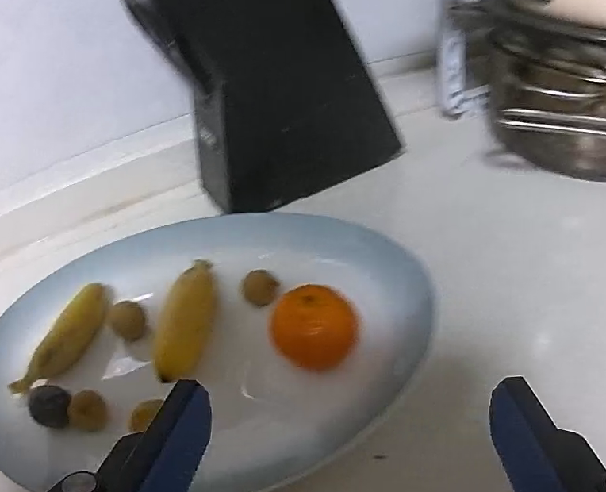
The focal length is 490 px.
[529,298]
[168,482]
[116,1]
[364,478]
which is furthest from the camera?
[116,1]

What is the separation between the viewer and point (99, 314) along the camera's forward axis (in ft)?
1.041

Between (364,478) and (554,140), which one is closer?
(364,478)

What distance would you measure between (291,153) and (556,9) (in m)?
0.246

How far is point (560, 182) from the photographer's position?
0.381m

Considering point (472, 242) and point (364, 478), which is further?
point (472, 242)

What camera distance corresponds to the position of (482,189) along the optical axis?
15.34 inches

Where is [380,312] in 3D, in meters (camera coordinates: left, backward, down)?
(-0.046, -0.286, 0.039)

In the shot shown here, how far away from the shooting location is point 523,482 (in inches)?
3.27

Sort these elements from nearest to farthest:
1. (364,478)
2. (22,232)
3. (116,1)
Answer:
(364,478) → (116,1) → (22,232)

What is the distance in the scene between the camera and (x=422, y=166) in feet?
1.411

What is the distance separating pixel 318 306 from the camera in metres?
0.254

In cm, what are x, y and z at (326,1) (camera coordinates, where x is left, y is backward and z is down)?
(-1.4, -32.6, -17.9)

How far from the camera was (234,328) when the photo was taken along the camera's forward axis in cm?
30.3

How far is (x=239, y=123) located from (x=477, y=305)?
0.210 metres

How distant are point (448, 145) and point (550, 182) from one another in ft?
0.363

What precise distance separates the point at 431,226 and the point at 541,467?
29.5 cm

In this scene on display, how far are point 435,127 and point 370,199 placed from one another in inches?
5.76

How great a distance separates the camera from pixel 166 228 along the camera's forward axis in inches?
14.44

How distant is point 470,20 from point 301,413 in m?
0.369

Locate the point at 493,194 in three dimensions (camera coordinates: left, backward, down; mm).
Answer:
(-156, -381, -43)

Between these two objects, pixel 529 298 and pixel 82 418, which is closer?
pixel 82 418

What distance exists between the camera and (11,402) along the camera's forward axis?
27.0 cm
